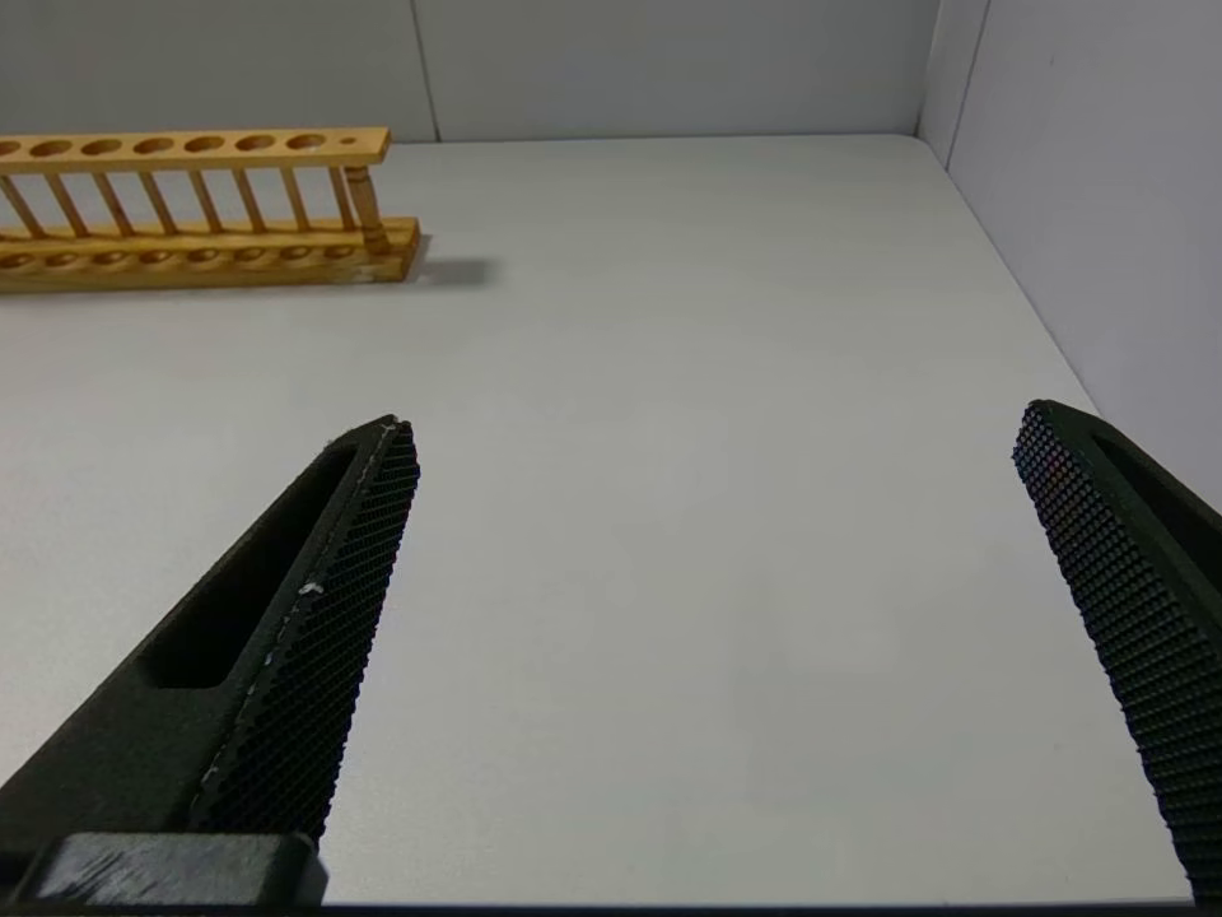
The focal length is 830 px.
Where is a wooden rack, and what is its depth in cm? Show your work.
Pixel: (349, 246)
Edges: (122, 134), (126, 288)
Span in pixels = sqrt((126 - 122)^2 + (288 - 134)^2) = 154 px
Real span ≈ 9.0 cm
Depth = focal length * real span / span in pixels = 830 * 9.0 / 154 = 48.5 cm
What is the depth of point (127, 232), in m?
0.524
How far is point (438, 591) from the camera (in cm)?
31.0
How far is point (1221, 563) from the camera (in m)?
0.085
